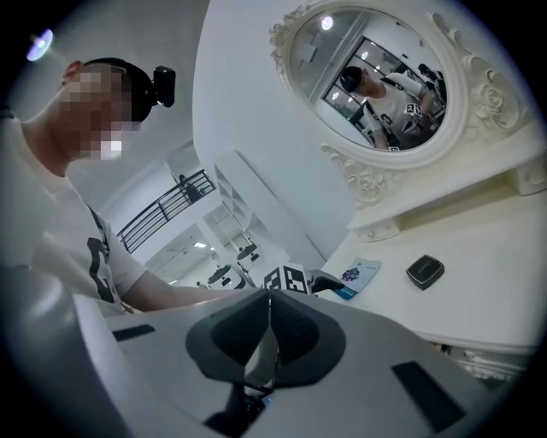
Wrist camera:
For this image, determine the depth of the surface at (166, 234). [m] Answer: 2.425
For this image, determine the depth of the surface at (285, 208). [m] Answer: 1.113
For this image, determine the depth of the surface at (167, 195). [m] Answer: 2.724
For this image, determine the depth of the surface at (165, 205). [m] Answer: 2.685
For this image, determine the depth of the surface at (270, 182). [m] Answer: 1.055
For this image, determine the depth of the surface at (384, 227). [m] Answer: 0.344
